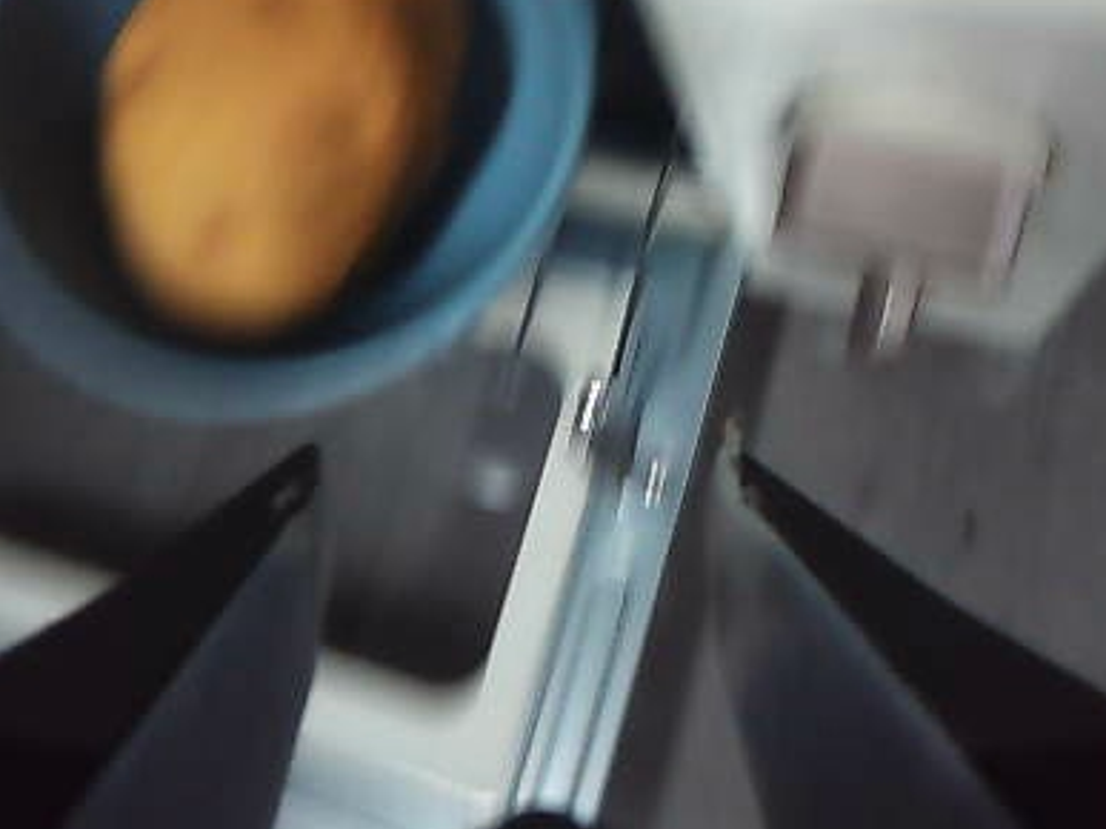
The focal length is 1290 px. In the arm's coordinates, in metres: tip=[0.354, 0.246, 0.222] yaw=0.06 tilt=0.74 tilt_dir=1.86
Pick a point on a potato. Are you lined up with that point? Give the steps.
Potato: at (284, 64)
Going straight down, the gripper lands at: (680, 608)
Gap right in the image ≈ -0.053 m
Gap up in the image ≈ 0.080 m
Image right, in the arm's axes = (cos(yaw), sin(yaw)) = (cos(0.06), sin(0.06)) = (0.998, 0.060)
Image up, in the arm's axes = (-sin(yaw), cos(yaw)) = (-0.060, 0.998)
Move = gap right × image right + gap up × image up = -0.053 × (0.998, 0.060) + 0.080 × (-0.060, 0.998) = (-0.058, 0.077) m
New position = tip + move = (0.354, 0.246) + (-0.058, 0.077) = (0.296, 0.323) m
Length of the move = √((-0.058)² + 0.077²) = 0.096 m
Lined up (within 0.02 m)? 0.096 ≥ 0.02, so no
